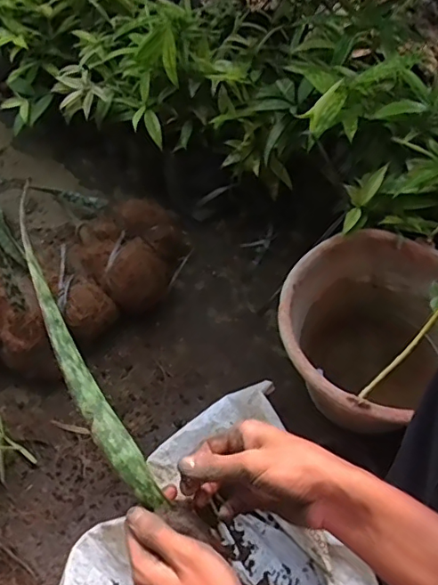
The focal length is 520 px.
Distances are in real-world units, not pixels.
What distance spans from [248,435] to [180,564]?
0.346ft

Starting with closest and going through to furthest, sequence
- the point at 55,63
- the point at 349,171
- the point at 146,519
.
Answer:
1. the point at 146,519
2. the point at 349,171
3. the point at 55,63

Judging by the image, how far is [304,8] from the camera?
0.86 meters

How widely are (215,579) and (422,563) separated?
0.15 meters

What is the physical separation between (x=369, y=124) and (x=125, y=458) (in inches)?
21.36

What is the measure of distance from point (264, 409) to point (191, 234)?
41.3 cm

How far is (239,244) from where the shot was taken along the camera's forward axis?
0.96m

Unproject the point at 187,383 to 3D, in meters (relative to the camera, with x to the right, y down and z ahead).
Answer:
(-0.049, 0.142, 0.812)

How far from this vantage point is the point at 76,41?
3.197ft

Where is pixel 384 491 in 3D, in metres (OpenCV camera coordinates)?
(0.122, 0.146, 0.375)

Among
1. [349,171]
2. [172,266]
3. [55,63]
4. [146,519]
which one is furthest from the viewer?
[55,63]

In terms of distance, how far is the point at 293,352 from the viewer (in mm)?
620

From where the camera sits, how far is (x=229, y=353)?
32.75 inches

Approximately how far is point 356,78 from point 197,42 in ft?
0.98

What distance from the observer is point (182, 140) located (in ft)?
2.99

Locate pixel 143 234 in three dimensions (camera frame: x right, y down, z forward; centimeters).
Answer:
(-12.9, -10.0, 89.4)

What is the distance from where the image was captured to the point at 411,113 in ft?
2.28

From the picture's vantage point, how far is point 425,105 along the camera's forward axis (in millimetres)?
680

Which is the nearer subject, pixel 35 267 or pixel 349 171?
pixel 35 267

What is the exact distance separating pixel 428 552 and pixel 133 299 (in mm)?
578

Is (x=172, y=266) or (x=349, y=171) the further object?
(x=172, y=266)

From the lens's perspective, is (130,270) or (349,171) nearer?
(349,171)

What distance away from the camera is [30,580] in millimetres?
673
